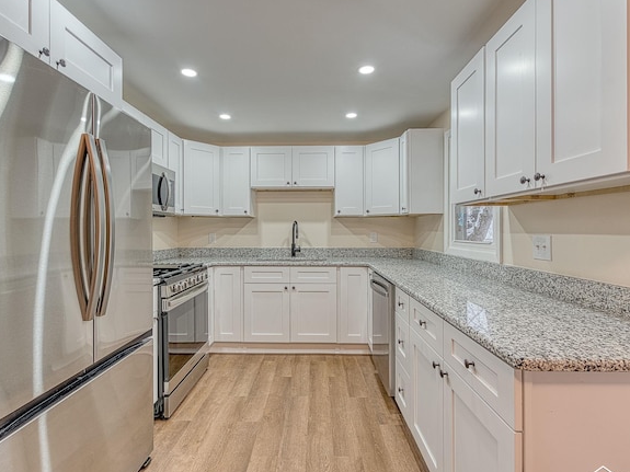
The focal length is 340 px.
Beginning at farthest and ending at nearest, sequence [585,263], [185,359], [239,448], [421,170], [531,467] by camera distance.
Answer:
[421,170]
[185,359]
[239,448]
[585,263]
[531,467]

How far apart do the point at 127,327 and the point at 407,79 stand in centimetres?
245

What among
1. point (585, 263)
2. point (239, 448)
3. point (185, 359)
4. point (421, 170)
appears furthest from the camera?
point (421, 170)

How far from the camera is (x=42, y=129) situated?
1.06 m

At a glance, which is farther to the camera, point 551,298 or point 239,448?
point 239,448

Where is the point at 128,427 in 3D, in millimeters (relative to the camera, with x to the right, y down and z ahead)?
(-873, 896, 1576)

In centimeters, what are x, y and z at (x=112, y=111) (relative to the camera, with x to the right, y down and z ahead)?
(-88, -54, 144)

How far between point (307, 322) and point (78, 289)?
2.54m

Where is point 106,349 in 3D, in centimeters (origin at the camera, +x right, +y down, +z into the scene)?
(-88, 48, 141)

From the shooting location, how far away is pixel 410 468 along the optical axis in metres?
1.82

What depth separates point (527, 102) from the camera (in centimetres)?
135

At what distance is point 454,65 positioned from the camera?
7.77ft

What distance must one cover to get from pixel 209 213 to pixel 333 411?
2.38 metres

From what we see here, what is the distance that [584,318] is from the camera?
50.1 inches

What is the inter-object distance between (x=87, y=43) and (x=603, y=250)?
2455mm

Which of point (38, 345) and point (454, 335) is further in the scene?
point (454, 335)

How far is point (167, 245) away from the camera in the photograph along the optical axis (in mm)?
3747

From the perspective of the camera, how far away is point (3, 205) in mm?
933

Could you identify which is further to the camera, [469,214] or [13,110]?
[469,214]

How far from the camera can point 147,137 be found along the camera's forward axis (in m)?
1.78

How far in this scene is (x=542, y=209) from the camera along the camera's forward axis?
178 centimetres

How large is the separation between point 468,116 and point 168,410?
102 inches

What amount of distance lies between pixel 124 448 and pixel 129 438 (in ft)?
0.17
